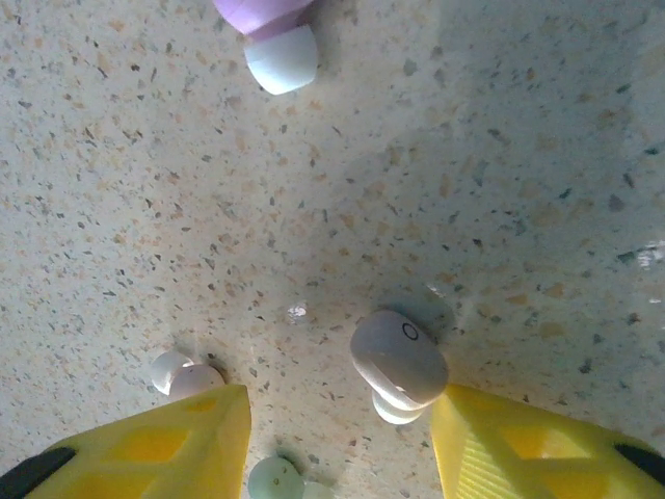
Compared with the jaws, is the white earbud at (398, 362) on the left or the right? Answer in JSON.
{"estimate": "right"}
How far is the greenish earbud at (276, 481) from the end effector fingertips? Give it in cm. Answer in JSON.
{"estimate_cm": 4.8}
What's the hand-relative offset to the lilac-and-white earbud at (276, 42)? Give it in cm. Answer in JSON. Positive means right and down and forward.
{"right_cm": -1.0, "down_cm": -7.4, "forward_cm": 0.3}
